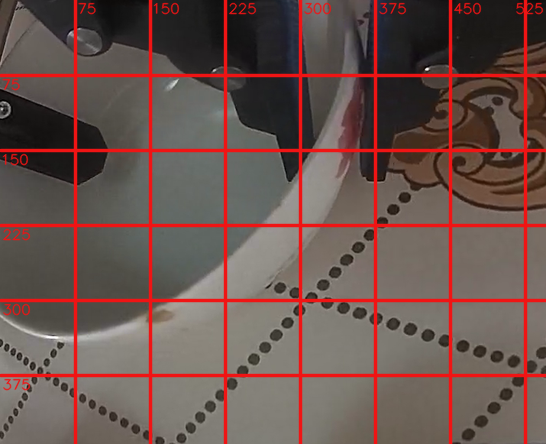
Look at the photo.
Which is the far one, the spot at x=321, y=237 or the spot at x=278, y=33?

The spot at x=321, y=237.

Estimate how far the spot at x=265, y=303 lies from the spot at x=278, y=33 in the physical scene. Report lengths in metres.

Close to 0.078 metres.

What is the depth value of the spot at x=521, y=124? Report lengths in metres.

The spot at x=521, y=124 sits about 0.123 metres away.

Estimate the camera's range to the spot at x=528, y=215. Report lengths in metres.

It's about 0.114 metres away.

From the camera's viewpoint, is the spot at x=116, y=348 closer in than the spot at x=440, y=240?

no

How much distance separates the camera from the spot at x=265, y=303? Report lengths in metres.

Around 0.131 metres.

